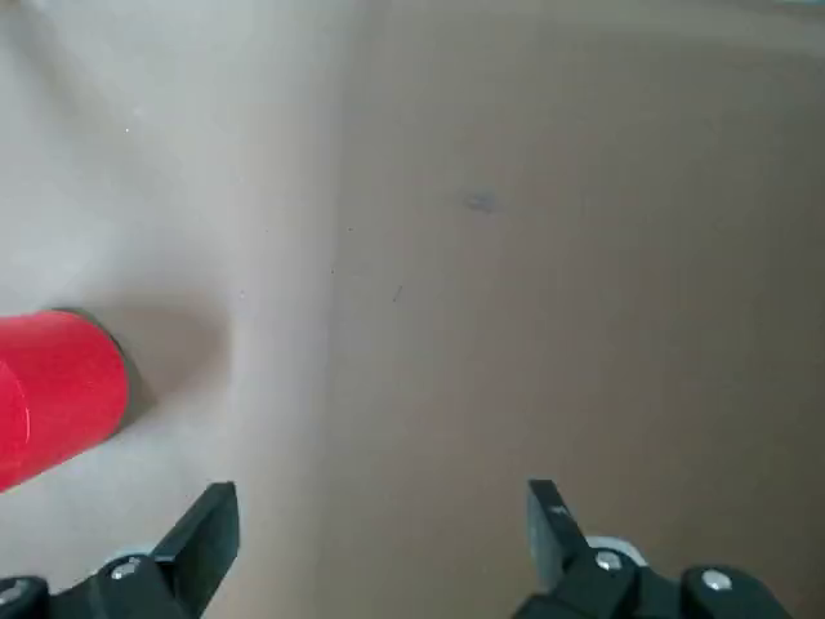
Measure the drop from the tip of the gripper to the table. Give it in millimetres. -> 474
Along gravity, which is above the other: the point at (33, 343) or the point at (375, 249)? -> point at (33, 343)
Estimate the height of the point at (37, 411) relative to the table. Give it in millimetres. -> 158
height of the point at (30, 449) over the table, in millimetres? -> 158
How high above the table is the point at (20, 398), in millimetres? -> 173
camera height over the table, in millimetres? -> 625
